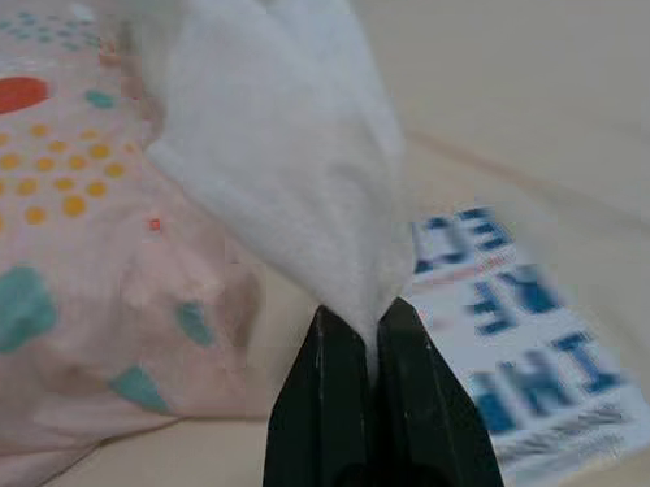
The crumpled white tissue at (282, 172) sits 9.8 centimeters from the camera.
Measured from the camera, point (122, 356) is 31.6 centimeters away.
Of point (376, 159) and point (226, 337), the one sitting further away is point (226, 337).
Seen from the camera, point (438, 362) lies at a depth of 8.0 centimeters.
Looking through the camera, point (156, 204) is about 34.3 centimeters away.
